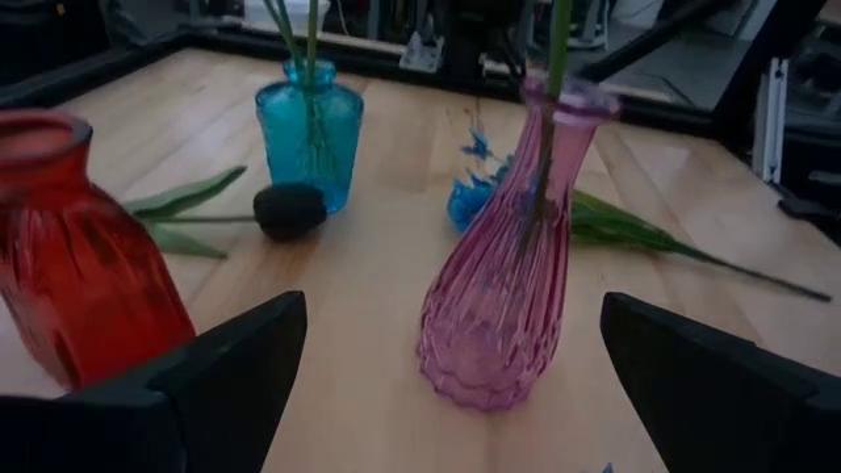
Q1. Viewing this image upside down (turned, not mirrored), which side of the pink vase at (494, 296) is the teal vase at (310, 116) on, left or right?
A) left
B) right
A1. B

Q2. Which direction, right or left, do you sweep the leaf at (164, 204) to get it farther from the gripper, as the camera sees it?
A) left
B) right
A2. A

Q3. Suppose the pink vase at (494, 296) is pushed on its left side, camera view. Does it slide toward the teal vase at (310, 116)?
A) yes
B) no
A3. B

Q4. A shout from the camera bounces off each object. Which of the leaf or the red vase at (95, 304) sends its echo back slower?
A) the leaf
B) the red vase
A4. A

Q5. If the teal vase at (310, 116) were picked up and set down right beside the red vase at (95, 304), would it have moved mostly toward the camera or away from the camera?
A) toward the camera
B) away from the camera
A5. A

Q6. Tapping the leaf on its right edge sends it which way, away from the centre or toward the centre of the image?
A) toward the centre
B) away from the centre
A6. B

